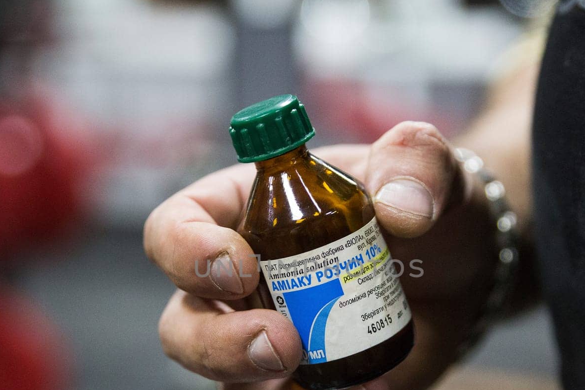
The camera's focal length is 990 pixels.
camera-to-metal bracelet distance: 34.8 cm
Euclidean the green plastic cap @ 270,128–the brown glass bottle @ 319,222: 2.8 cm
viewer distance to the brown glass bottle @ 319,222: 26.1 cm
